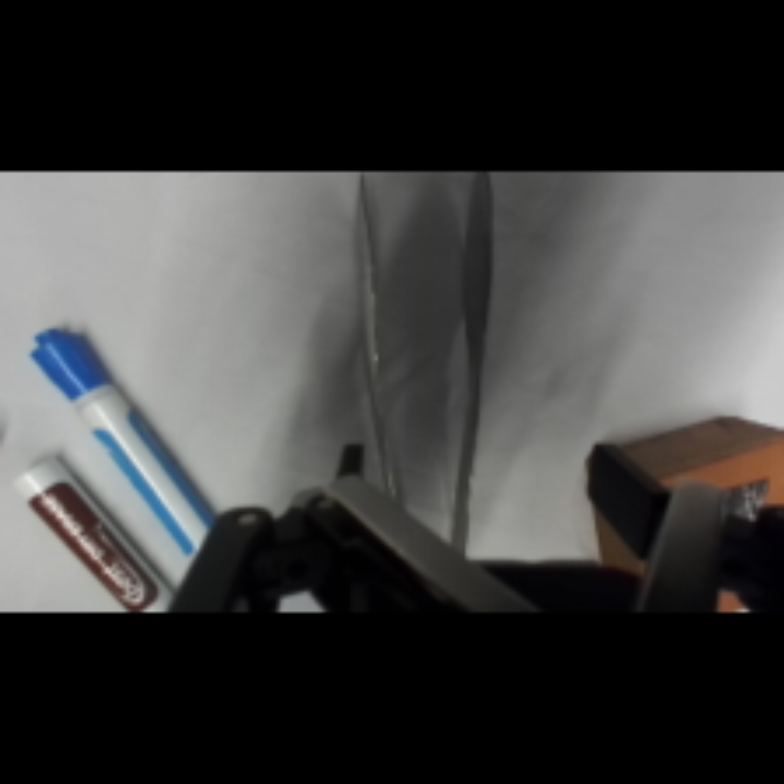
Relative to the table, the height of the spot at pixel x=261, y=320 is 0 inches.
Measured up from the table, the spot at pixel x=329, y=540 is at 5 inches.
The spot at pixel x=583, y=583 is 5 inches above the table.
